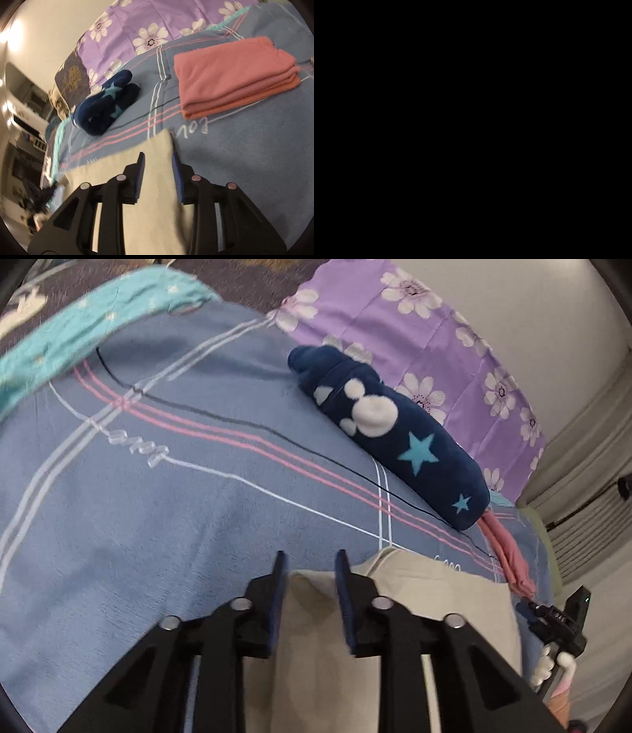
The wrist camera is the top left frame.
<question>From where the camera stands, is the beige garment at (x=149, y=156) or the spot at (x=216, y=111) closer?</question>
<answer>the spot at (x=216, y=111)</answer>
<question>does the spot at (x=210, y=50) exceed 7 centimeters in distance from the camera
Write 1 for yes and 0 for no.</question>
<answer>1</answer>
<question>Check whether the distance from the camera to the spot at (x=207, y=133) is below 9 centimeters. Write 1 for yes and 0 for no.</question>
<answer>0</answer>
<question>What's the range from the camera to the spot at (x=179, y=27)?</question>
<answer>approximately 51.5 centimeters</answer>
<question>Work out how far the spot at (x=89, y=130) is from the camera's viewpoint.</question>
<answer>approximately 27.1 centimeters</answer>
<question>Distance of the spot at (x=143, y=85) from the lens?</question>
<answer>approximately 34.5 centimeters</answer>
